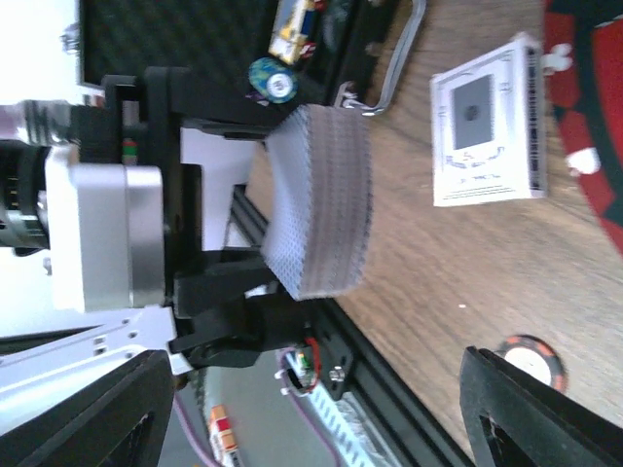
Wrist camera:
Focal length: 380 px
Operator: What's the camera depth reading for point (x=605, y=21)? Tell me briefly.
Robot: Roughly 18.8 cm from the viewpoint.
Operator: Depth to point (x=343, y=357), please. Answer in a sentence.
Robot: I'd say 37.7 cm.
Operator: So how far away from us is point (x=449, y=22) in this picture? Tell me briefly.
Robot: 27.1 cm from the camera.
